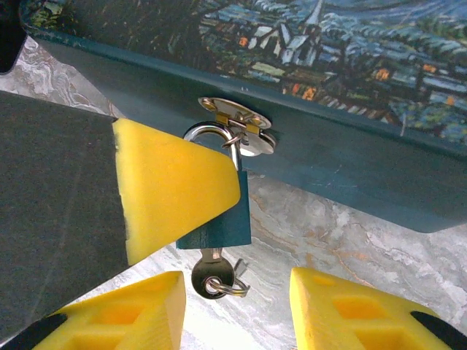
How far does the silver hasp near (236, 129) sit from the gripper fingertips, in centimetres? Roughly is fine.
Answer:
5
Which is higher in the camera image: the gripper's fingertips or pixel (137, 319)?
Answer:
the gripper's fingertips
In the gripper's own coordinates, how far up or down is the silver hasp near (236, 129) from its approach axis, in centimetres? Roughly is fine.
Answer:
up 4
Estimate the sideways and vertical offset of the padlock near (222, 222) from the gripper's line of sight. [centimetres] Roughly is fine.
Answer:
left 0 / up 2
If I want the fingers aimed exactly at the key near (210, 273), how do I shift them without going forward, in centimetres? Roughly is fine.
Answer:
left 1 / up 1
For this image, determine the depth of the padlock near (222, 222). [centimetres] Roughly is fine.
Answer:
9
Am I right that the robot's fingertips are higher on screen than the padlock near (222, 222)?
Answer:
no
